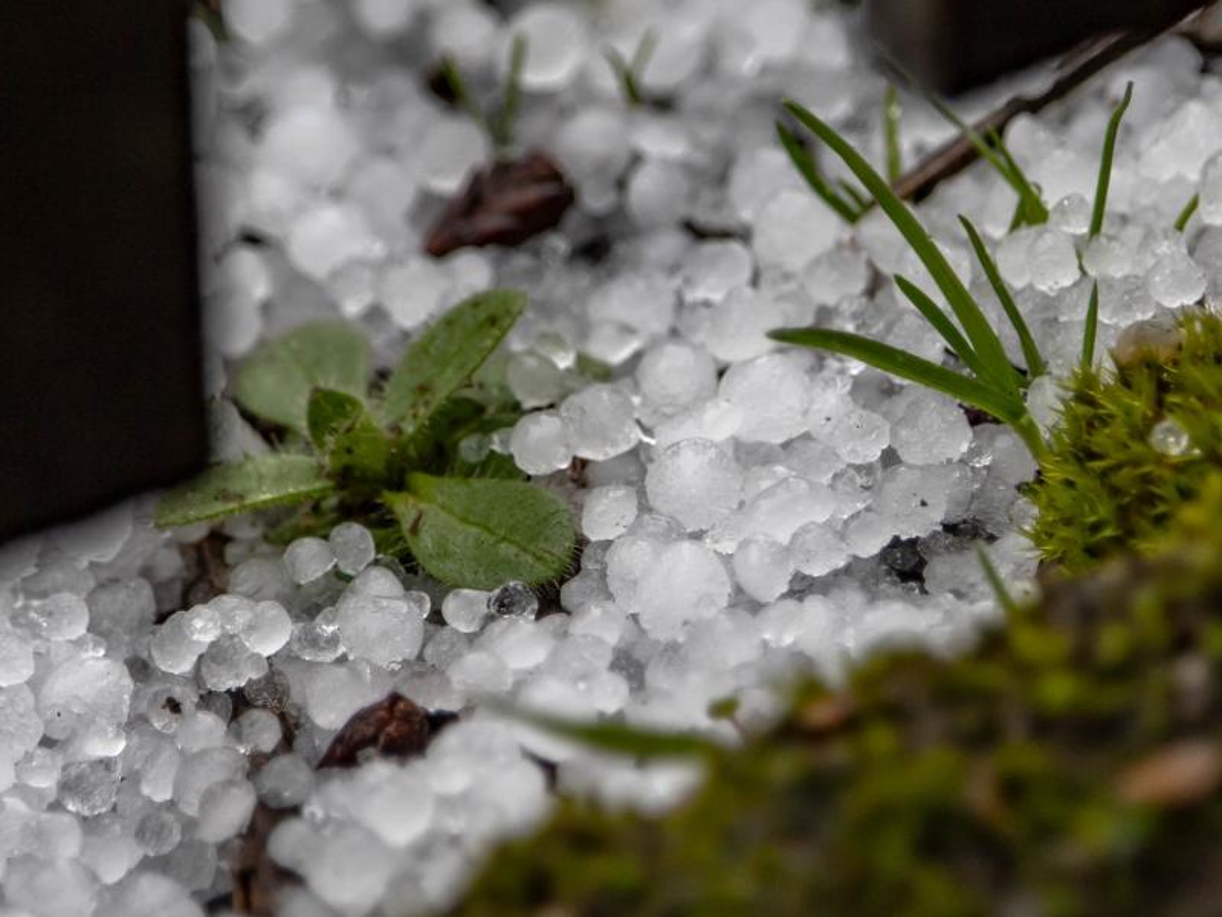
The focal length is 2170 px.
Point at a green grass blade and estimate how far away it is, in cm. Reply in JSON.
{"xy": [923, 251], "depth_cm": 18.6}
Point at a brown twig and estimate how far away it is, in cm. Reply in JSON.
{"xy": [1016, 107], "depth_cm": 21.5}
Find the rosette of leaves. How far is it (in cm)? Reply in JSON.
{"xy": [391, 450], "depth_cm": 19.7}
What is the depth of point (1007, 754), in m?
0.13
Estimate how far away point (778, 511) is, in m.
0.19
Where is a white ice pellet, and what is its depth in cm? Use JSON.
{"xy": [680, 589], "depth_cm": 18.4}
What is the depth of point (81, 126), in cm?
17.9
